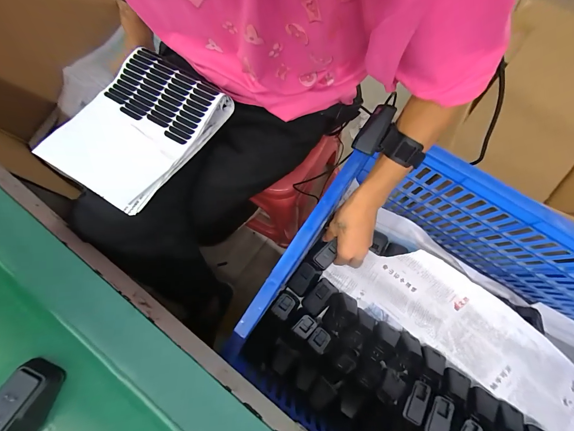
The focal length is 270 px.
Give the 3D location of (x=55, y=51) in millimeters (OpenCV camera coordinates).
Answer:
(-640, -453, 751)

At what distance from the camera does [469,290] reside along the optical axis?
47.9 cm

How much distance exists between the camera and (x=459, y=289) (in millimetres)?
487

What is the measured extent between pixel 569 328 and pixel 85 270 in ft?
2.884

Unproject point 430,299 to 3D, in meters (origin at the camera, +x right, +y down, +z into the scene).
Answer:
(0.270, 0.158, 0.508)

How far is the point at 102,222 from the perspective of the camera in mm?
330

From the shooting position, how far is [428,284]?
0.508 m

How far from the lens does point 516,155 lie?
890 mm

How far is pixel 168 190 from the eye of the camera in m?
0.371

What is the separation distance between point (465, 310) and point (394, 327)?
0.128m

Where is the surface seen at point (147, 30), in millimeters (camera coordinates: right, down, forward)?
(-265, -350, 514)

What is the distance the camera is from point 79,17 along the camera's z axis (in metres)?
0.780

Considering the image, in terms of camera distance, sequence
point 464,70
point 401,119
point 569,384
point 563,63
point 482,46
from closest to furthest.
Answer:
point 482,46, point 464,70, point 401,119, point 569,384, point 563,63

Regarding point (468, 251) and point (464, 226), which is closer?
point (464, 226)

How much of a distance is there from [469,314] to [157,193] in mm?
555

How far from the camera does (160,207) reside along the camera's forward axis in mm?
360

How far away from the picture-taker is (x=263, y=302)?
37.4 centimetres

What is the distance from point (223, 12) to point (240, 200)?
0.400 meters

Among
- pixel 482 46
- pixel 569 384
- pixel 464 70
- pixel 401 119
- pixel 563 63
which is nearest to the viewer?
pixel 482 46

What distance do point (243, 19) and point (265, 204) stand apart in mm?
421

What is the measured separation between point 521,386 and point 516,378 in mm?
14

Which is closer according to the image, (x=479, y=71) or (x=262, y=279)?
(x=479, y=71)

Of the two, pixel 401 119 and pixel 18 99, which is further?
pixel 18 99
